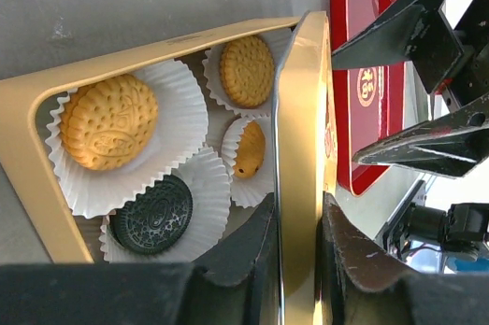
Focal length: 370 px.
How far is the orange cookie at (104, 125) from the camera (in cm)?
16.9
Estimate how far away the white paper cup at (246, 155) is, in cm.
24.8
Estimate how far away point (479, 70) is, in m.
0.24
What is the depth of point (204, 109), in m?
0.21
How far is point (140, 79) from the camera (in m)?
0.18
